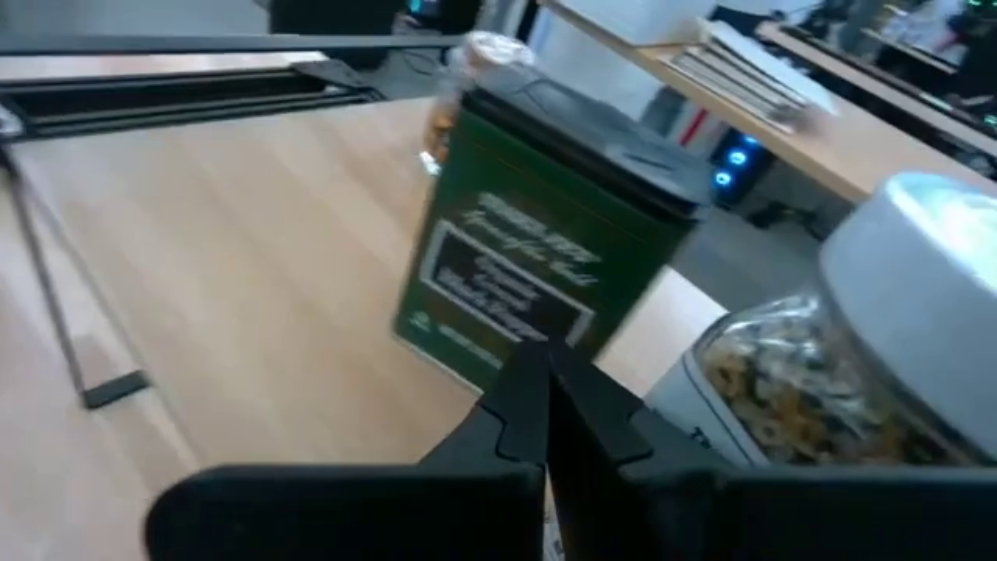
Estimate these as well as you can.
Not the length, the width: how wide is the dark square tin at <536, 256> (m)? about 0.055 m
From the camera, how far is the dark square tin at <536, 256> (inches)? about 4.7 in
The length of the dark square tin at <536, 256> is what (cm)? about 8.5 cm
